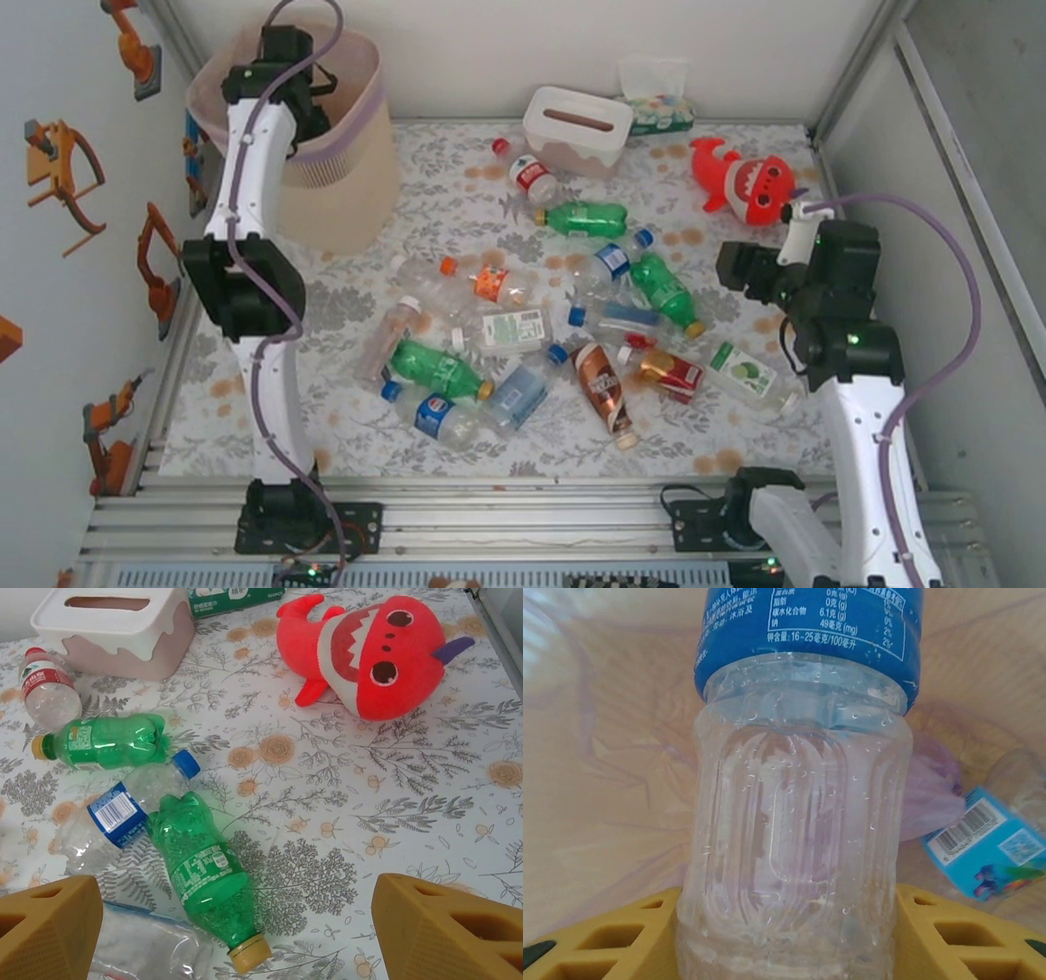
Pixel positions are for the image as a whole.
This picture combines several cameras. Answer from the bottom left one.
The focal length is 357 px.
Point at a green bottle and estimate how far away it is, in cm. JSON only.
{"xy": [202, 876], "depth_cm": 28.2}
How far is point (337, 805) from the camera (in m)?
0.353
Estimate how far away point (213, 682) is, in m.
0.466
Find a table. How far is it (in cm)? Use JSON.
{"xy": [414, 817], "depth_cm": 33.2}
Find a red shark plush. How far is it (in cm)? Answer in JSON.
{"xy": [365, 646], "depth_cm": 33.6}
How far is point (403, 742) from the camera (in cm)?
37.2
